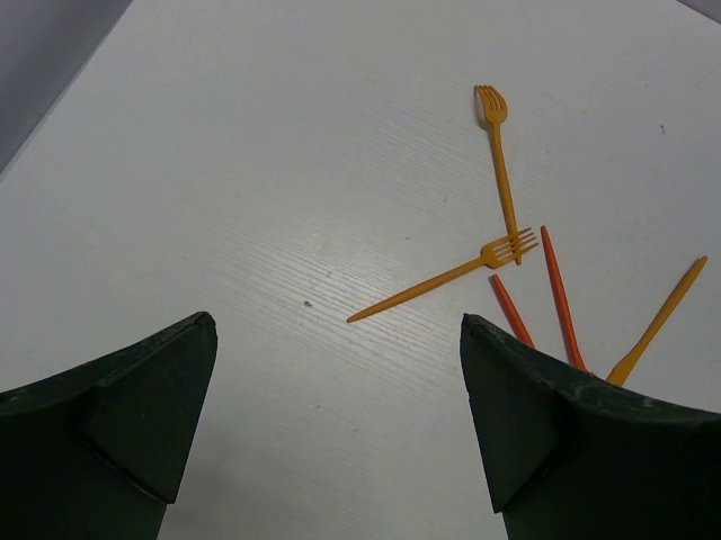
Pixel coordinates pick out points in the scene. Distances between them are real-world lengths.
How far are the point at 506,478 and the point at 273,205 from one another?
0.296m

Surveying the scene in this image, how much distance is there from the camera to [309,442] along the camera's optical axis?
1.079ft

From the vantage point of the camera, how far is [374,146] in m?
0.388

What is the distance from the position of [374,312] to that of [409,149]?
151mm

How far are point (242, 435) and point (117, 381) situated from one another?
0.256 metres

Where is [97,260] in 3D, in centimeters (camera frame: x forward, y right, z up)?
(33.2, -19.2, 1.1)

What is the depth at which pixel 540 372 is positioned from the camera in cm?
9.2

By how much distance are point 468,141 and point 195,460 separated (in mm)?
349

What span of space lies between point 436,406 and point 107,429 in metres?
0.298

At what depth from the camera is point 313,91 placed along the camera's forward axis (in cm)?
39.1

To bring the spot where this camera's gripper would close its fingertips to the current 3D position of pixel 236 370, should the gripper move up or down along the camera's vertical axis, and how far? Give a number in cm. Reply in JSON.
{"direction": "down", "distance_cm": 5.6}

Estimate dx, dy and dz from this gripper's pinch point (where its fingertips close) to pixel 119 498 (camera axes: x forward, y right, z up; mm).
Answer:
(-60, -42, -29)

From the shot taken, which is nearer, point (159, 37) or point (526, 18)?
point (159, 37)

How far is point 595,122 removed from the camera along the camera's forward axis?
43.4cm

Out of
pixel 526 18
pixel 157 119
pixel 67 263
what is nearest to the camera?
pixel 67 263

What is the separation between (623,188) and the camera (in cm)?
42.3

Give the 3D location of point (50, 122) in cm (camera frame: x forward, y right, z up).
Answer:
(35.0, -24.1, 12.2)

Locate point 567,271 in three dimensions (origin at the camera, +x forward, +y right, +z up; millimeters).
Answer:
(394, 193, 2)

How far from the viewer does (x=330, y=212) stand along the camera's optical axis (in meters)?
0.369

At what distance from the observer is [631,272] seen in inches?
15.96

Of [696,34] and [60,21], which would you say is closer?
[60,21]

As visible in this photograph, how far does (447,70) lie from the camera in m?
0.418

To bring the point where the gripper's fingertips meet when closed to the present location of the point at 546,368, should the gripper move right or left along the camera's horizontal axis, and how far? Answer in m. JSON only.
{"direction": "right", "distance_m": 0.047}

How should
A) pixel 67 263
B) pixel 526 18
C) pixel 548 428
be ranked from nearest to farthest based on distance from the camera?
pixel 548 428 < pixel 67 263 < pixel 526 18

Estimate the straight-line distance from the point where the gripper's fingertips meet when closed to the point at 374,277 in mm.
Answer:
216

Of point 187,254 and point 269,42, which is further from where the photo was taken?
point 269,42

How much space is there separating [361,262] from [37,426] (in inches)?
11.99
